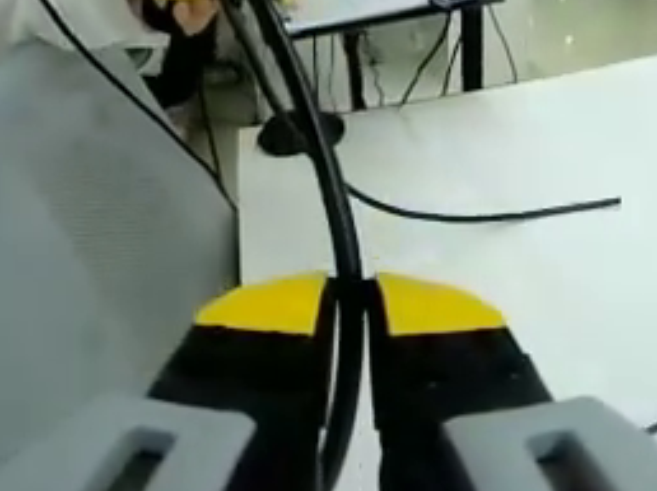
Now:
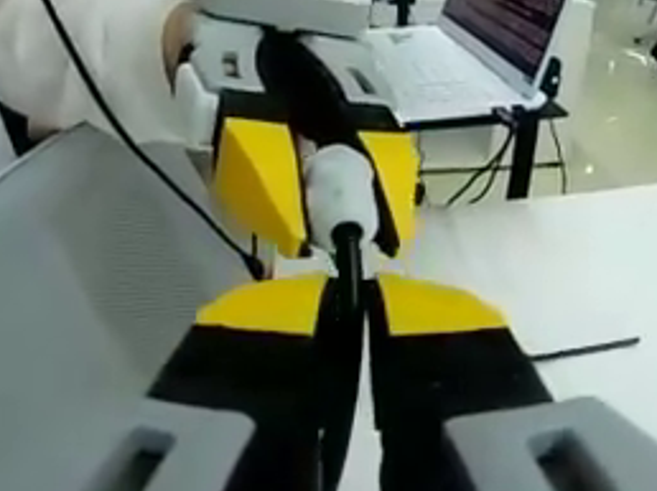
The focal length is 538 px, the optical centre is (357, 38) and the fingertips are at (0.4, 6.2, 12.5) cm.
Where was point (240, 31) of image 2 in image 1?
out of view
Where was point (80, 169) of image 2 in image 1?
[34, 85]
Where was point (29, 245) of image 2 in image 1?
out of view
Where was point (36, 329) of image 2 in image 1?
out of view
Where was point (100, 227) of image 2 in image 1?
[57, 141]
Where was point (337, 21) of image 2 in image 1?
out of view
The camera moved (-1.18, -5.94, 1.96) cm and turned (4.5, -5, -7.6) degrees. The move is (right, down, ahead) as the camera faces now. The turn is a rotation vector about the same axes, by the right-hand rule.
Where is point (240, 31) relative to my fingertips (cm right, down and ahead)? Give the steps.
Match in image 1: out of view, so can't triangulate
Depth by eye ≈ 23.5 cm
Right of the camera = (x - centre x) × depth / focal length = (240 - 357) × 23.5 / 538 = -5.1 cm
Down from the camera = (y - centre y) × depth / focal length = (31 - 38) × 23.5 / 538 = -0.3 cm
Offset = (right, down, depth) - fingertips = (-5.1, -0.3, 23.5) - (0.4, 6.2, 12.5) = (-5.5, -6.5, 11.0) cm
Between the fingers? no
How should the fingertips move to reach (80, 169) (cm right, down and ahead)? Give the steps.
Match in image 1: (34, 85)
Lens distortion: too large to triangulate
Depth by eye ≈ 31.5 cm
Right of the camera ≈ -18.4 cm
Down from the camera ≈ 8.7 cm
Offset = (right, down, depth) - fingertips = (-18.4, 8.7, 31.5) - (0.4, 6.2, 12.5) = (-18.8, 2.5, 19.0) cm
Between the fingers? no
